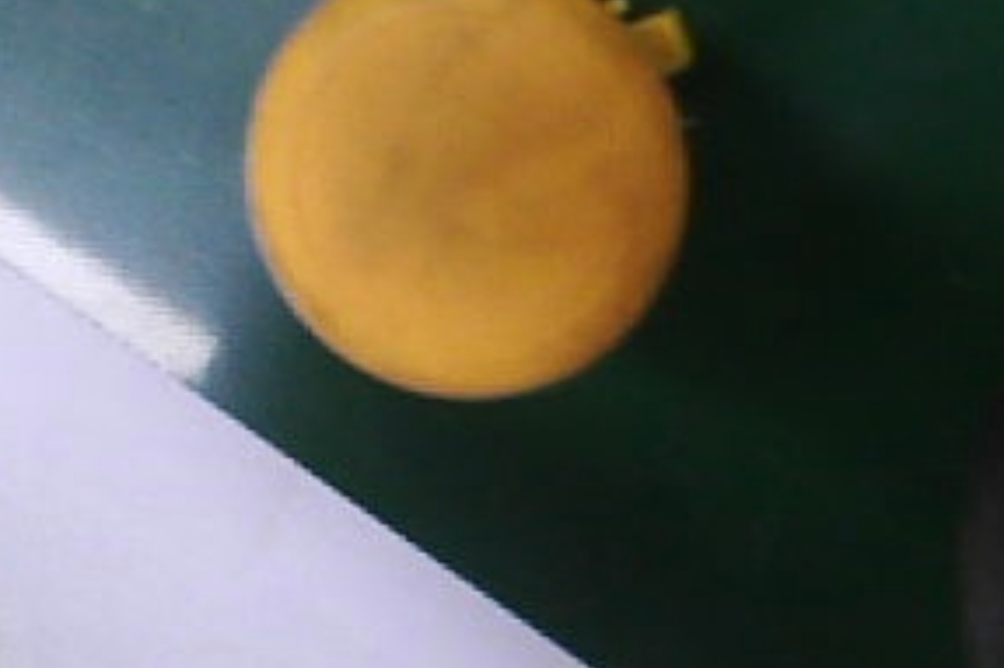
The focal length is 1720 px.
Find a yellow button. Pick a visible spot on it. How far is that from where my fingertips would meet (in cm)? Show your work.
Where the fingertips would meet: at (497, 554), depth: about 11.7 cm
Yellow button: at (470, 176), depth: about 14.7 cm
Ahead = object depth - fingertip depth = 14.7 - 11.7 = 3.0 cm
Right of the fingertips: about -0.2 cm
Down from the fingertips: about -2.4 cm
Total distance = sqrt(ahead^2 + right^2 + down^2) = sqrt(3.0^2 + (-0.2)^2 + (-2.4)^2) = 3.8 cm
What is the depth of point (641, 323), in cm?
21.5
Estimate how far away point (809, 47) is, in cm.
21.0
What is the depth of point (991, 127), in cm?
20.8
